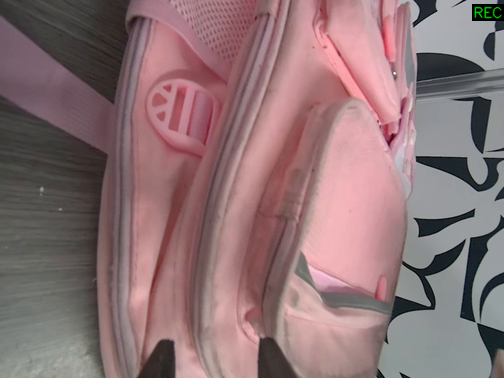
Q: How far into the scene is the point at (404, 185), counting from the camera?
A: 26.3 cm
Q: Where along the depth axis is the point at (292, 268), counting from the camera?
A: 12.0 cm
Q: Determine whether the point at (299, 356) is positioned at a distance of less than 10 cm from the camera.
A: Nope
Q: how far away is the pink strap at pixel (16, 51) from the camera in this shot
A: 11.2 cm
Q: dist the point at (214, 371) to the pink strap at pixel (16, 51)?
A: 16.1 cm
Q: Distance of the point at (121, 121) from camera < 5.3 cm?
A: Nope
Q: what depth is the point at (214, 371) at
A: 11.4 cm
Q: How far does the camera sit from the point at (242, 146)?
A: 12.0 cm
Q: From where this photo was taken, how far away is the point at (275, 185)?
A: 13.5 cm
